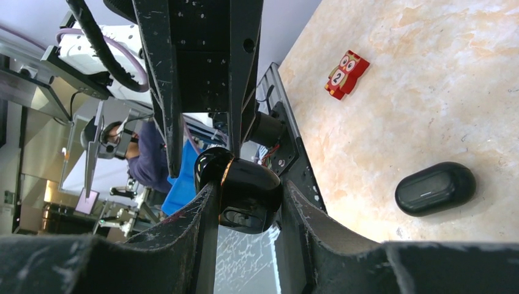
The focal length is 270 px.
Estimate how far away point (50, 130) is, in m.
3.773
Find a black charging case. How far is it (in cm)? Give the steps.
Position in the image: (435, 190)
Endpoints: (429, 167), (441, 210)
Size in the image = sqrt((441 - 429)^2 + (210 - 167)^2) = 45 px
True size ≈ 3.7 cm
Distance = focal length * true size / size in the image = 270 * 3.7 / 45 = 22.2 cm
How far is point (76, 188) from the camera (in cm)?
314.3
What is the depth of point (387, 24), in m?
0.387
